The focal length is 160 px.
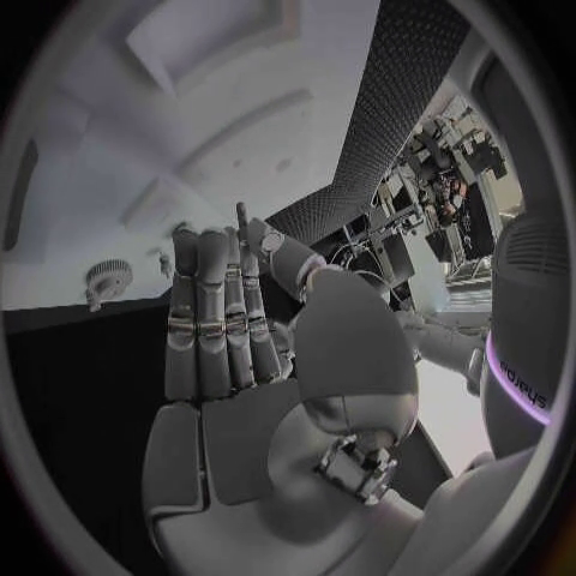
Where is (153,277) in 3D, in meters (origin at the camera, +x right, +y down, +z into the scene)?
(-0.210, -0.013, 0.210)

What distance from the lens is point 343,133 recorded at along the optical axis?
151 millimetres

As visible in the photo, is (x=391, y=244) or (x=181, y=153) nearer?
(x=181, y=153)

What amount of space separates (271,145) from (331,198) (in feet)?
0.800

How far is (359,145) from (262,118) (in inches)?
6.89

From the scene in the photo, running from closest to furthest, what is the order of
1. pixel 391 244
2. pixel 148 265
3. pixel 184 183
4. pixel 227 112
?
pixel 227 112 < pixel 184 183 < pixel 148 265 < pixel 391 244

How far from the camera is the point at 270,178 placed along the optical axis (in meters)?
0.172

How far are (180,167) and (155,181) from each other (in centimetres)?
2.2

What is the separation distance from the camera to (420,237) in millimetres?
2442

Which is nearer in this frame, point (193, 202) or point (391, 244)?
point (193, 202)

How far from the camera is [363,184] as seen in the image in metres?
0.320

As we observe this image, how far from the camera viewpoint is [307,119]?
11.7cm

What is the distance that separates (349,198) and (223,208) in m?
0.330

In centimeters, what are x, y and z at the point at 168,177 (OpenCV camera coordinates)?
(-9.0, -6.9, 9.6)

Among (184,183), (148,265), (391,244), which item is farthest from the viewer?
(391,244)

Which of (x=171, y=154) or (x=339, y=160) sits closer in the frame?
(x=171, y=154)

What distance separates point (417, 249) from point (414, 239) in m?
0.165

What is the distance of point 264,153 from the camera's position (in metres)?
0.133

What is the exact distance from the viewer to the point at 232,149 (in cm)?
11.0

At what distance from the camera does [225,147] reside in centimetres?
10.4

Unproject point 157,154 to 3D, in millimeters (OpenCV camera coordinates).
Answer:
(-85, -73, 75)

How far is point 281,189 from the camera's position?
0.205m

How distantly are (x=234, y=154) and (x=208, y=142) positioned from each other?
0.089 feet
